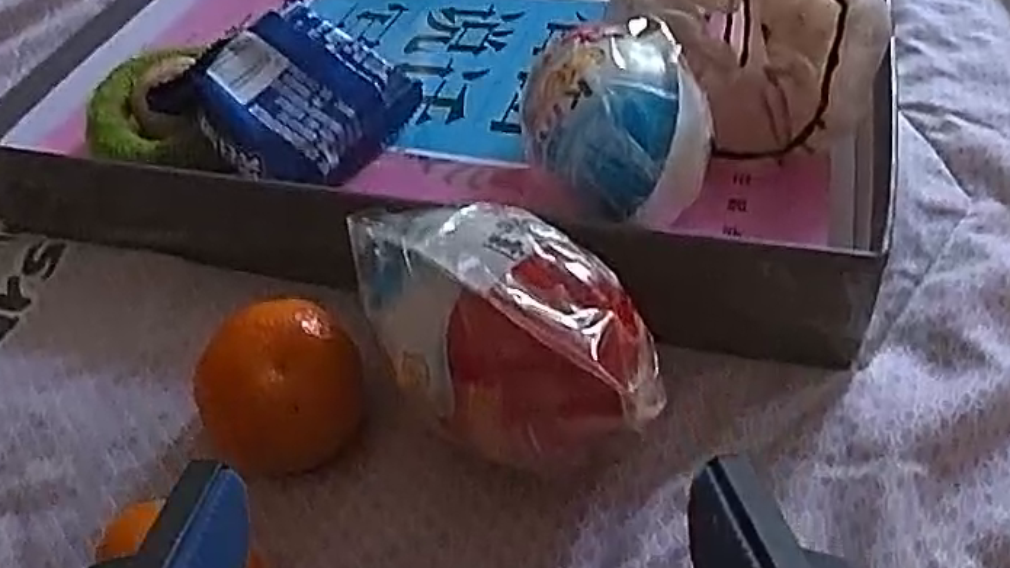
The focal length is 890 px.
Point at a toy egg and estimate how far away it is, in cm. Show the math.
Location: (616, 116)
Edge pixels: (524, 139), (708, 113)
Span in the image = sqrt((708 - 524)^2 + (139 - 113)^2) = 186 px
Actual span ≈ 4.7 cm
Distance from the camera = focal length * actual span / span in the image = 890 * 4.7 / 186 = 22.5 cm
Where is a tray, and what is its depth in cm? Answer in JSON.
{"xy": [778, 260], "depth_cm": 19.6}
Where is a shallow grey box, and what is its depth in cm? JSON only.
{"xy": [705, 294], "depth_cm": 20.9}
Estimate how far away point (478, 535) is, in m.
0.186
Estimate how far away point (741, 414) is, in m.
0.200
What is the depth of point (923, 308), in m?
0.213
